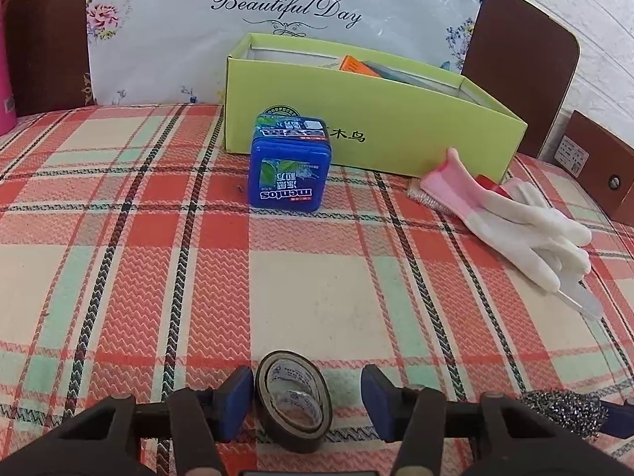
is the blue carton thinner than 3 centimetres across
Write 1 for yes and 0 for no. 0
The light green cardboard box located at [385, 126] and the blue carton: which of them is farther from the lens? The light green cardboard box
